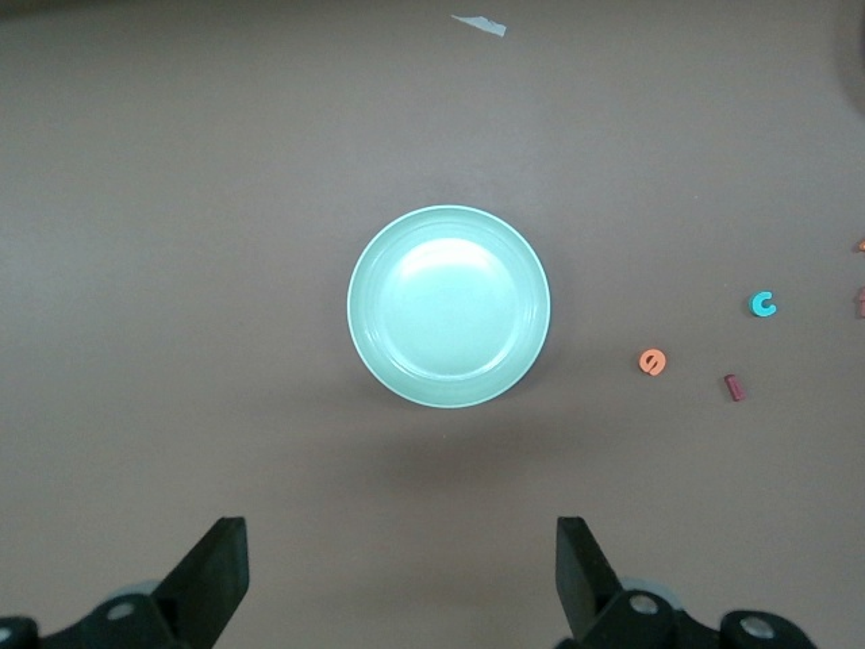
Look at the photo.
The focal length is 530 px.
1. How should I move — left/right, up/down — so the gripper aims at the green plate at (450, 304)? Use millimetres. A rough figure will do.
right 24 millimetres and up 56 millimetres
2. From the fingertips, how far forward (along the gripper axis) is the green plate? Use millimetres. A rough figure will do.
~371 millimetres
